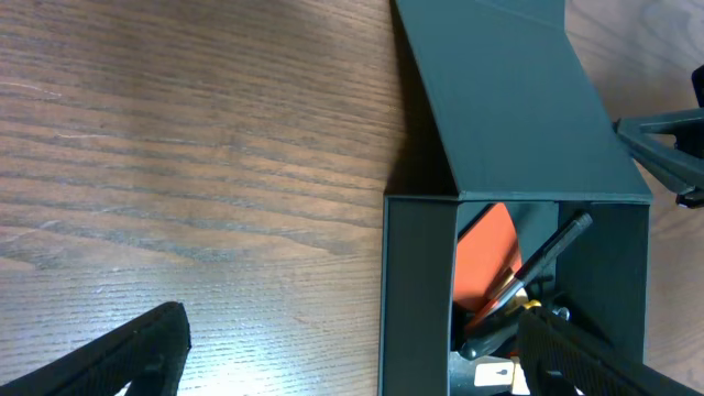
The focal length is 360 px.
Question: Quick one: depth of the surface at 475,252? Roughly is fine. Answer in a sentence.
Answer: The surface at 475,252 sits 291 mm from the camera.

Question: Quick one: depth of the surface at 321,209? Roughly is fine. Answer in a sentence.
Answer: The surface at 321,209 sits 245 mm from the camera.

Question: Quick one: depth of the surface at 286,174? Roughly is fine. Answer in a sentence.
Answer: The surface at 286,174 sits 233 mm from the camera.

